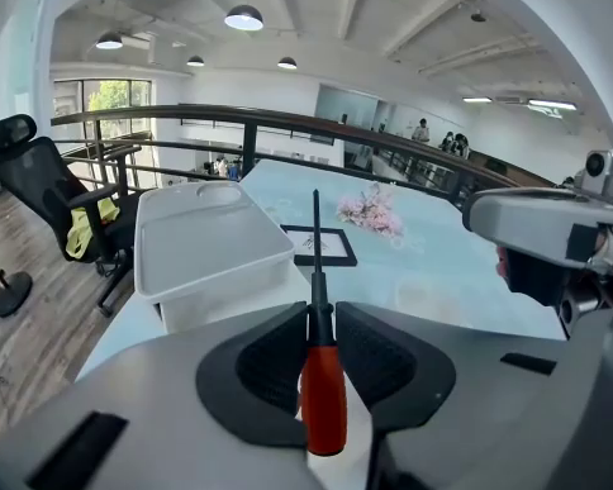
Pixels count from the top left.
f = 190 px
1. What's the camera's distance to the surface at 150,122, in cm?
411.9cm
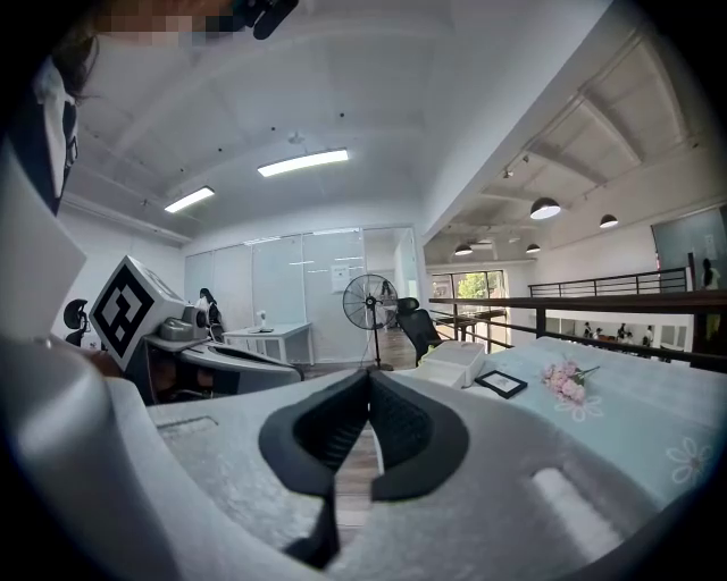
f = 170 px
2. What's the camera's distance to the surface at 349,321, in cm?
295.1cm
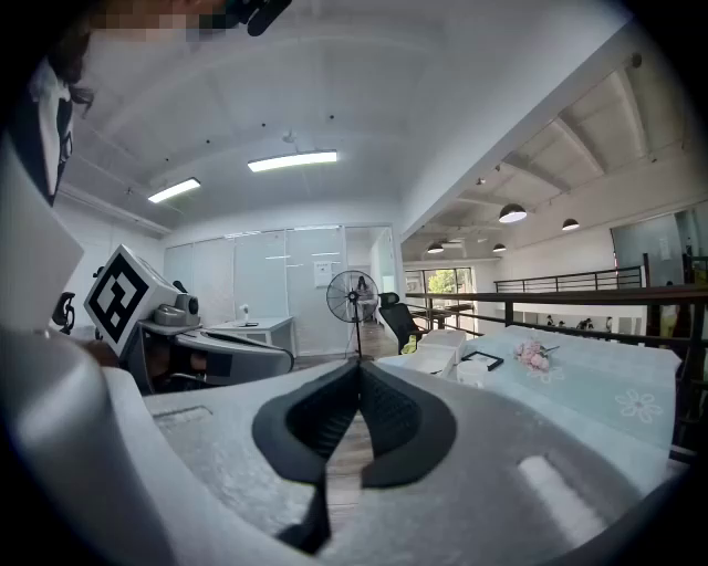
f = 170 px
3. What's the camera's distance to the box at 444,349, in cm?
68.2cm
